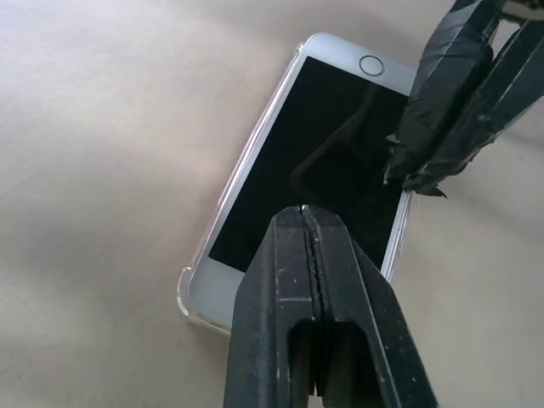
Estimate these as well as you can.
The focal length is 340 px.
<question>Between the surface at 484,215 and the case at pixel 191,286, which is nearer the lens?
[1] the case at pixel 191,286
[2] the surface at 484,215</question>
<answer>[1]</answer>
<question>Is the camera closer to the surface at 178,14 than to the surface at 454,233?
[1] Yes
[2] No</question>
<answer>[2]</answer>
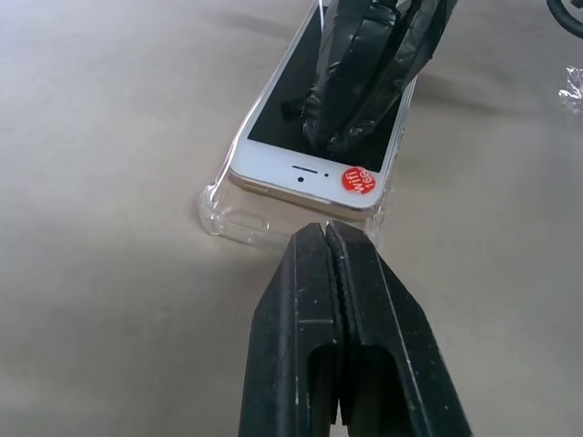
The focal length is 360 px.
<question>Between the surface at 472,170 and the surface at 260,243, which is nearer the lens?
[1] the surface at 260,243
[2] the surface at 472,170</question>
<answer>[1]</answer>
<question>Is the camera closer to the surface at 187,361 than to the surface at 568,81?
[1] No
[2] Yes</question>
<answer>[2]</answer>
